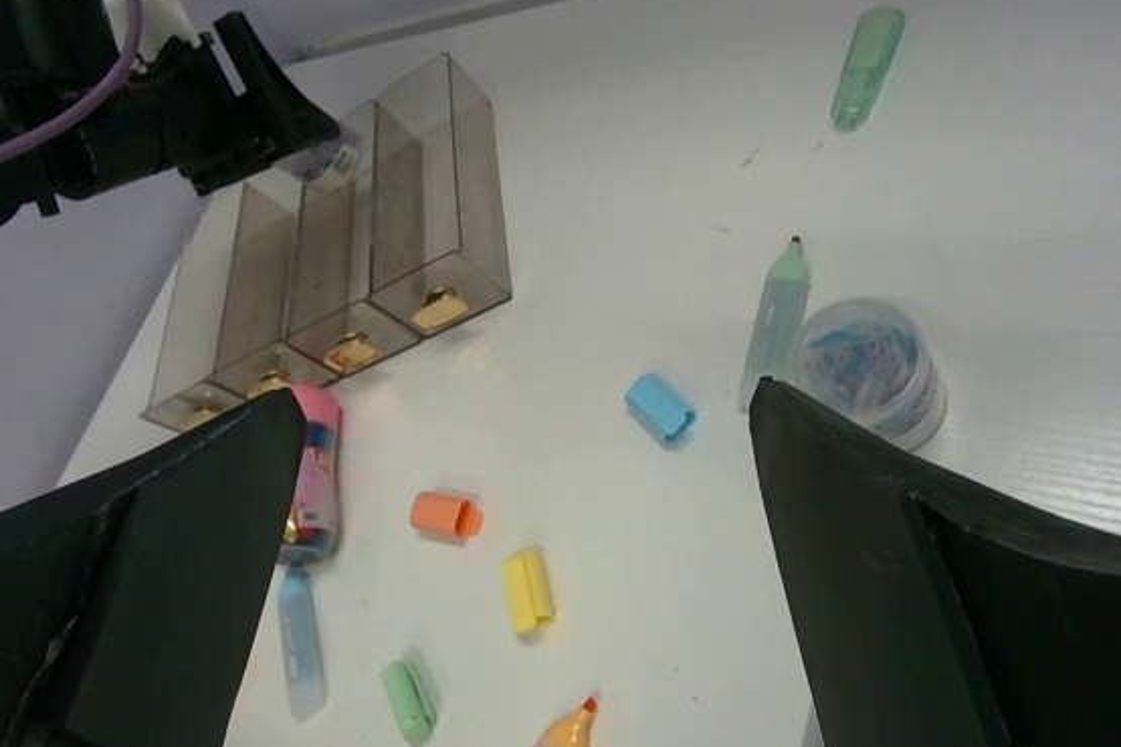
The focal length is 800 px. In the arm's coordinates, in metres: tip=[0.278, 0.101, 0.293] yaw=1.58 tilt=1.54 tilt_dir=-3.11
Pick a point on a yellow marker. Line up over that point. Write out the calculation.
Yellow marker: pixel (524, 570)
Going straight down, the gripper lands at: (879, 679)
Offset right in the picture: about -0.166 m
Offset up in the picture: about 0.073 m
Picture right, in the arm's axes = (cos(yaw), sin(yaw)) = (cos(1.58), sin(1.58)) = (-0.009, 1.000)
Picture up, in the arm's axes = (-sin(yaw), cos(yaw)) = (-1.000, -0.009)
Move = offset right * picture right + offset up * picture up = -0.166 * (-0.009, 1.000) + 0.073 * (-1.000, -0.009) = (-0.072, -0.167) m
New position = tip + move = (0.278, 0.101) + (-0.072, -0.167) = (0.206, -0.066) m
Length of the move = sqrt((-0.072)^2 + (-0.167)^2) = 0.182 m
Lined up before moving (within 0.02 m)? 0.182 >= 0.02, so no
